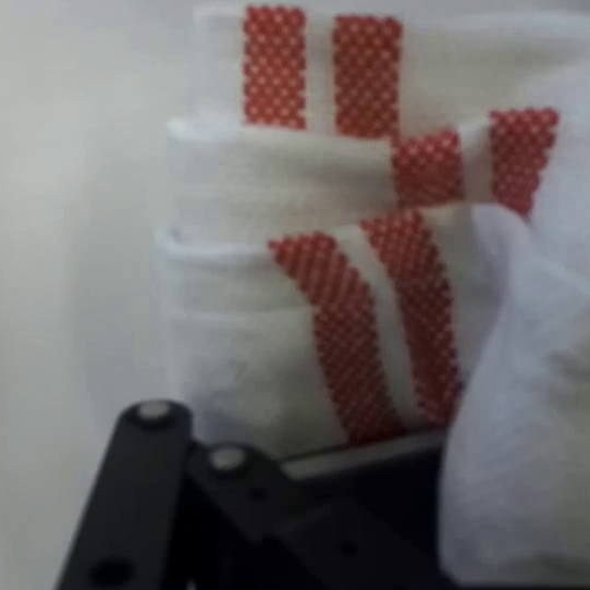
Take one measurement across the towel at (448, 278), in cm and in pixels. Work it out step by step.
Actual size ≈ 8.2 cm
Edge pixels: (440, 550), (456, 20)
Size in pixels = √((456 - 440)² + (550 - 20)²) = 530 px
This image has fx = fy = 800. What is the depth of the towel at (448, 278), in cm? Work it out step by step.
Depth = focal length × actual size / size in pixels = 800 × 8.2 / 530 = 12.4 cm
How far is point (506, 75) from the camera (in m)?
0.126
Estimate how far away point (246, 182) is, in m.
0.126
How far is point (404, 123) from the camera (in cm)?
12.8
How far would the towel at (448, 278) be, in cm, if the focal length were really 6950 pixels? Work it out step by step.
Depth = focal length × actual size / size in pixels = 6950 × 8.2 / 530 = 107.5 cm
